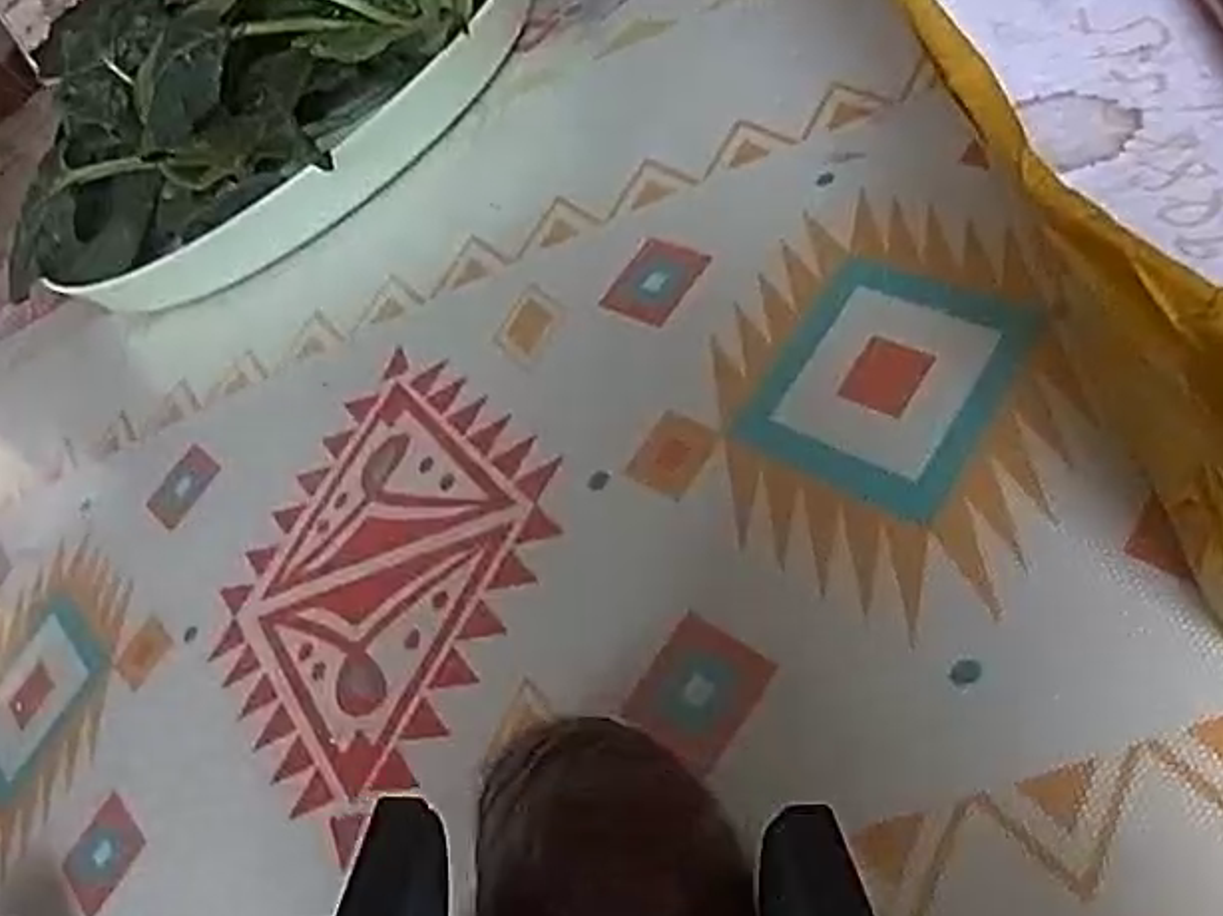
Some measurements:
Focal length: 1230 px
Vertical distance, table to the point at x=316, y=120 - 0.028 m
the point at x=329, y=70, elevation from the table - 0.037 m
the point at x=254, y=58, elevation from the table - 0.046 m
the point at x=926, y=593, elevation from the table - 0.000 m
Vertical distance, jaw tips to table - 0.022 m
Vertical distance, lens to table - 0.131 m
